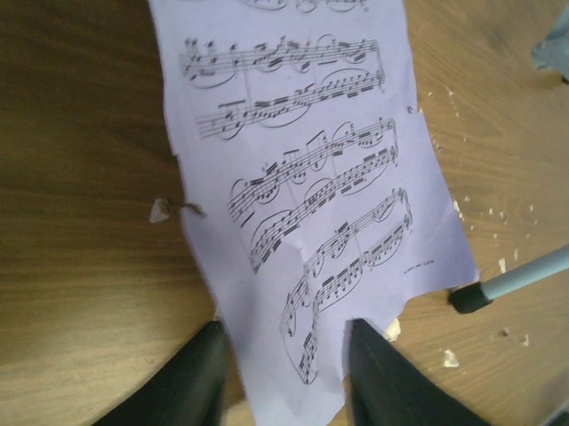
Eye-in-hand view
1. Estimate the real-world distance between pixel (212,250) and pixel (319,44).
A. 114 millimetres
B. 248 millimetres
A
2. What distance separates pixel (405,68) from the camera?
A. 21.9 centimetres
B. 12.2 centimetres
A
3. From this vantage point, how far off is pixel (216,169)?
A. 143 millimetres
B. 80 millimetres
A
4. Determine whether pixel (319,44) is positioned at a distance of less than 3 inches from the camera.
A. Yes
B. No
B
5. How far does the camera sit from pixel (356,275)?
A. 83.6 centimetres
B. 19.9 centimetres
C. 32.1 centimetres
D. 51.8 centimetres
B
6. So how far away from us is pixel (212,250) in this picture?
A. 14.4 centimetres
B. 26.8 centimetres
A
